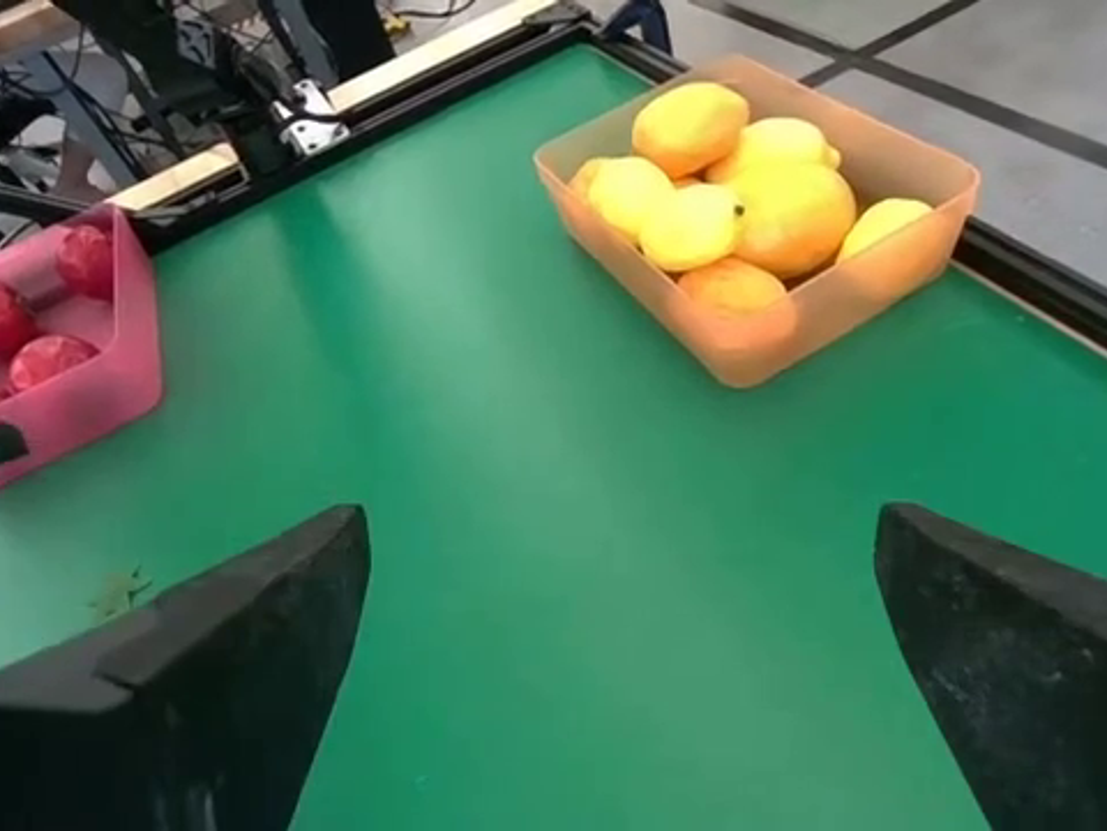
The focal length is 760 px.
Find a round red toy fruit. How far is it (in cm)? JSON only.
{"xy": [84, 255], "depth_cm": 69.0}
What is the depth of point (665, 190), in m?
0.472
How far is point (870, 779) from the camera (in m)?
0.308
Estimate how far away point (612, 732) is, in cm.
34.6
